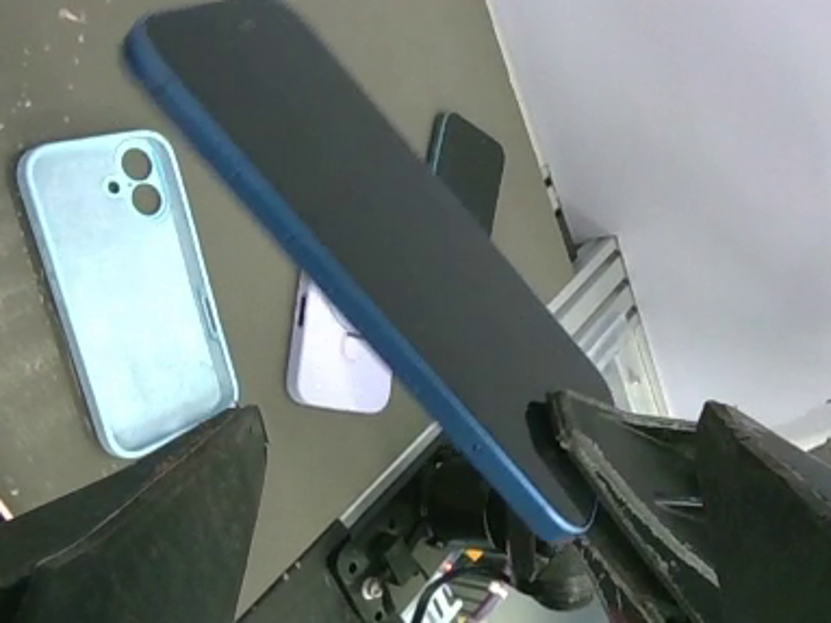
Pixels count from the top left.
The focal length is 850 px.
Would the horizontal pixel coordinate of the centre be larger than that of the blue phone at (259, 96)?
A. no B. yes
B. yes
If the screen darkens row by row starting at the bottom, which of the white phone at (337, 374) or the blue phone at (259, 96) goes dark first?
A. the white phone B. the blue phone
A. the white phone
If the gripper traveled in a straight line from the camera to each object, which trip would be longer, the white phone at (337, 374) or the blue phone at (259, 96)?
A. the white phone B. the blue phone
A. the white phone
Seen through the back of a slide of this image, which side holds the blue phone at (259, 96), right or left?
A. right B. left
A. right
